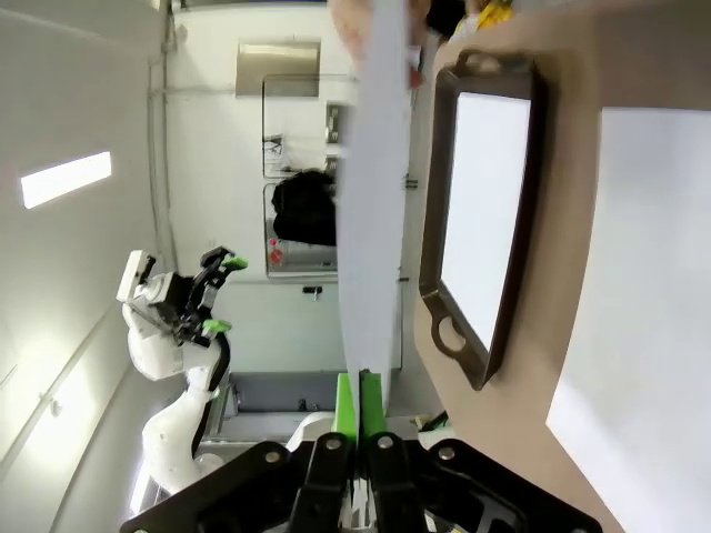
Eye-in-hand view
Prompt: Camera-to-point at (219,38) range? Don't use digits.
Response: Three hundred forty-four centimetres.

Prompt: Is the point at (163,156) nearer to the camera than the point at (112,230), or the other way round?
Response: The point at (112,230).

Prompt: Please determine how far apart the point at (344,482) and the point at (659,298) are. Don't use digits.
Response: Twenty-four centimetres.

